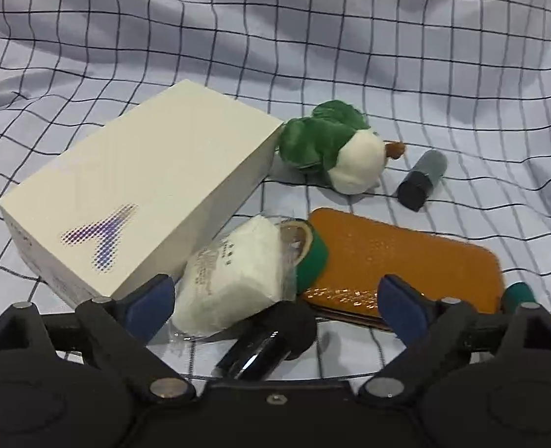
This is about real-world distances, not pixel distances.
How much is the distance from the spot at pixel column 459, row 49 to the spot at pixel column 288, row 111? ~8.4 in
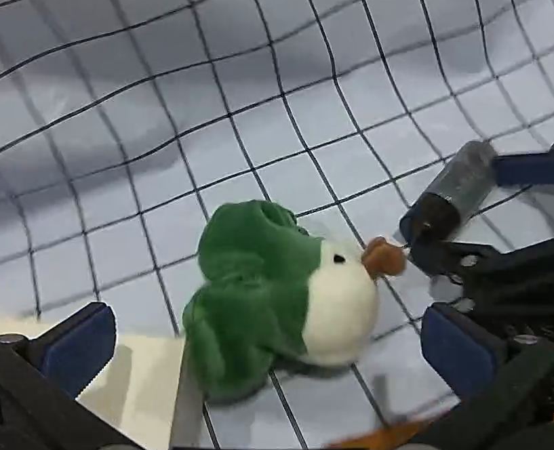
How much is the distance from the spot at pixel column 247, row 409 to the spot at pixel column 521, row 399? ~5.9 in
